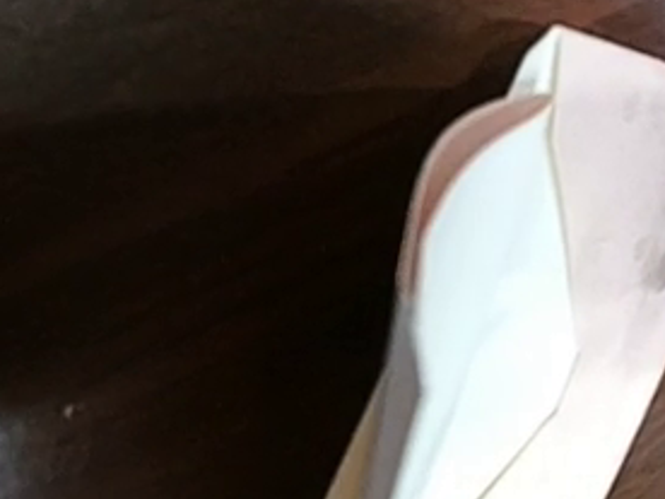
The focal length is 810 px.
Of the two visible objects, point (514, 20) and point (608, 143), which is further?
point (608, 143)

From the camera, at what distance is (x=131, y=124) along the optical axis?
0.095 metres

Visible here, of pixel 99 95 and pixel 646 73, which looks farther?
pixel 646 73

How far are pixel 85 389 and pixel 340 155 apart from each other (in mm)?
50

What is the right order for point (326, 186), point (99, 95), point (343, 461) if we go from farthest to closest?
point (343, 461) > point (326, 186) > point (99, 95)

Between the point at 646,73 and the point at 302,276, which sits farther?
the point at 646,73

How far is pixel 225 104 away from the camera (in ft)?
0.335

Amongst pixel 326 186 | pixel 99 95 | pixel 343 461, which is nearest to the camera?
pixel 99 95

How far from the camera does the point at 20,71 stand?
84 mm

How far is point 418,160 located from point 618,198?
0.066 meters

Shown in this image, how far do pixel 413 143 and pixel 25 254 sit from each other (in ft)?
0.204

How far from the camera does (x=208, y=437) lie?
126 millimetres

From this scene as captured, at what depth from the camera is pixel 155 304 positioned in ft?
0.356

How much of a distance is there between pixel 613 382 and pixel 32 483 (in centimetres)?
16.0

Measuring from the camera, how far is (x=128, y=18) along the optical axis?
0.292ft

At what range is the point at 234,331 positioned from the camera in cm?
12.0

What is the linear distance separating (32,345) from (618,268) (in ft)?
0.456

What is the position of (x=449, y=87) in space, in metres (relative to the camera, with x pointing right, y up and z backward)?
(0.019, 0.026, -0.126)

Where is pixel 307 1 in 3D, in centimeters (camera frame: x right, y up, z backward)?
(-0.3, 3.2, -10.3)

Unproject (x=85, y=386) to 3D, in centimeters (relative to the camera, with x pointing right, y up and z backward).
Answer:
(-3.4, -1.9, -10.7)

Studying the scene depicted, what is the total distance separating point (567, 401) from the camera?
199 mm

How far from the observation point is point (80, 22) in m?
0.086
